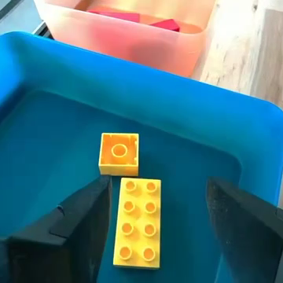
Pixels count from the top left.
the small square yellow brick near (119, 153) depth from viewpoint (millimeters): 217
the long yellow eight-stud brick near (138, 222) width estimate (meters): 0.03
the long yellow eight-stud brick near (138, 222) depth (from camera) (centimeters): 18
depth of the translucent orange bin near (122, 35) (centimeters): 25
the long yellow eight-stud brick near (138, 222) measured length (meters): 0.06
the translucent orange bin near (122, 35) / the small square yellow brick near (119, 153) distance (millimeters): 120
